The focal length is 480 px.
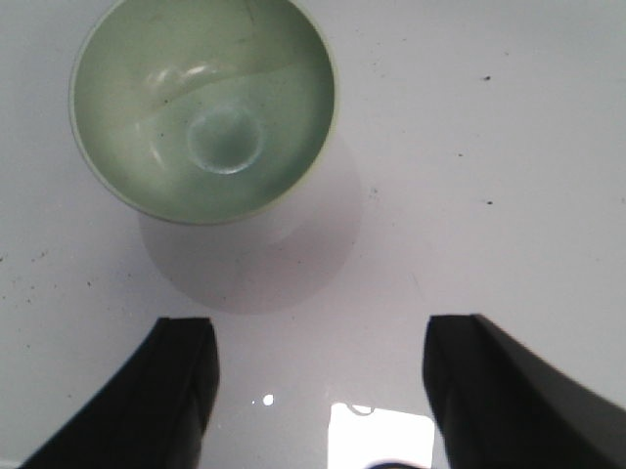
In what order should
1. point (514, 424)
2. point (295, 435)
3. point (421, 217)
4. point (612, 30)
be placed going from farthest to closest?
point (612, 30) → point (421, 217) → point (295, 435) → point (514, 424)

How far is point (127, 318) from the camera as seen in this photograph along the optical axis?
281mm

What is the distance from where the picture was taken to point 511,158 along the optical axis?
302mm

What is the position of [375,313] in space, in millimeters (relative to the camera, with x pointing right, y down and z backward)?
(39, 53, -285)

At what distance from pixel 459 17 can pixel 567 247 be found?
6.40 inches

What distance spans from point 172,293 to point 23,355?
0.292ft

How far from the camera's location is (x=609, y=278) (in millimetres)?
290

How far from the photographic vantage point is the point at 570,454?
0.229 feet

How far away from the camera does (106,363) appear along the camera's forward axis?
10.89 inches

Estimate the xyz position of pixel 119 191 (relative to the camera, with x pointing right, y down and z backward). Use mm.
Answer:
(-93, -15, -238)

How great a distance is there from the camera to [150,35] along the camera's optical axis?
10.92 inches

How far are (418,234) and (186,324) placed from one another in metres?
0.208

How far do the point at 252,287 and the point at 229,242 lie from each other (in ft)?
0.100

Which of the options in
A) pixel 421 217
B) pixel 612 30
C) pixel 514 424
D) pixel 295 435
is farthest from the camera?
pixel 612 30

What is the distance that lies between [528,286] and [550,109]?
4.47 inches

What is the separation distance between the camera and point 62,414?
0.272m

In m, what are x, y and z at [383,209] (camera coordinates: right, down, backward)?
(0.045, -0.008, -0.295)

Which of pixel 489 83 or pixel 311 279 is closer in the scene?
pixel 311 279

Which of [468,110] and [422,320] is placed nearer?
[422,320]

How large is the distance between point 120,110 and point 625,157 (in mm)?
309

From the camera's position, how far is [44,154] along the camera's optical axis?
296mm

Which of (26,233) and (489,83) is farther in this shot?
(489,83)

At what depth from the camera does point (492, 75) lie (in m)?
0.311
